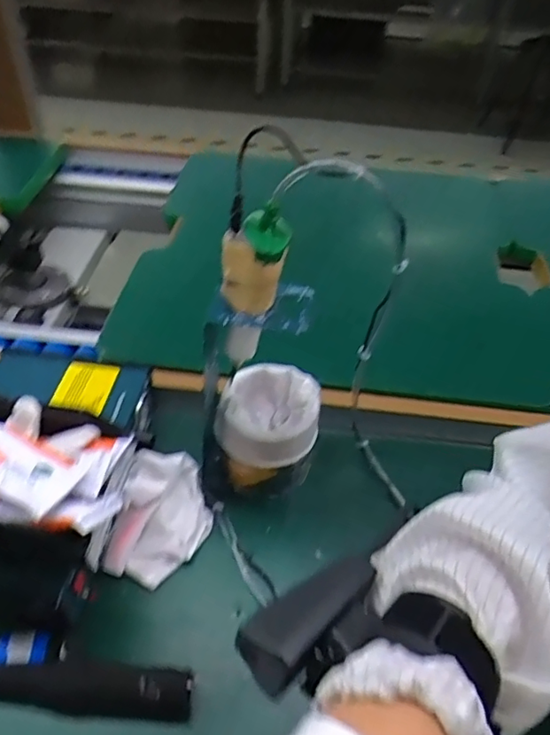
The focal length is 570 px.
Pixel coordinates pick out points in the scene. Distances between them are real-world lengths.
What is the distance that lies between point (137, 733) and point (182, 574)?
11.7 cm

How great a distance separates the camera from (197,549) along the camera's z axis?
0.493 meters

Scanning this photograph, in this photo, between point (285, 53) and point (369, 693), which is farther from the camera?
point (285, 53)

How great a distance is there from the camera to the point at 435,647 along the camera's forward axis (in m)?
0.209

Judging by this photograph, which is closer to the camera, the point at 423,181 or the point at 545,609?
the point at 545,609

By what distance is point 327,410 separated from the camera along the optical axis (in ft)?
1.859

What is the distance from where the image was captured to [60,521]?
0.361 meters

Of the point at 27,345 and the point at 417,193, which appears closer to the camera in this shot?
the point at 27,345

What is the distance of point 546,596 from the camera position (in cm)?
23.2

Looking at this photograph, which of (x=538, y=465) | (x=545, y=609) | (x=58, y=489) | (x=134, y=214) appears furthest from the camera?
(x=134, y=214)

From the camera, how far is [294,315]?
40.5 centimetres

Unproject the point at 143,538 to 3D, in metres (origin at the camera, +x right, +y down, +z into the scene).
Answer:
(-0.111, 0.144, 0.478)

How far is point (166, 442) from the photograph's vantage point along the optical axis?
2.021 feet

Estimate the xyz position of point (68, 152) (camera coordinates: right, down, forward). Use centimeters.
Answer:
(-33.2, -34.6, 91.2)

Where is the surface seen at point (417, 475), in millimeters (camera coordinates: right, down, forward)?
(148, 112, 589)

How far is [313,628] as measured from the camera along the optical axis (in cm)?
24.4

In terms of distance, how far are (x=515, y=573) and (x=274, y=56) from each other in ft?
7.697

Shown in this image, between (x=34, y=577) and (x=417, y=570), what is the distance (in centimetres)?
30.7

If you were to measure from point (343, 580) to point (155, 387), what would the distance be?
36.2cm

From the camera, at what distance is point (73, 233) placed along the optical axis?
36.87 inches

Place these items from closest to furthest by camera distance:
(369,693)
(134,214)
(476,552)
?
(369,693) → (476,552) → (134,214)

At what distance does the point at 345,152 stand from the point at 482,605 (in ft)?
5.814

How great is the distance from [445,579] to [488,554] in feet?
0.091
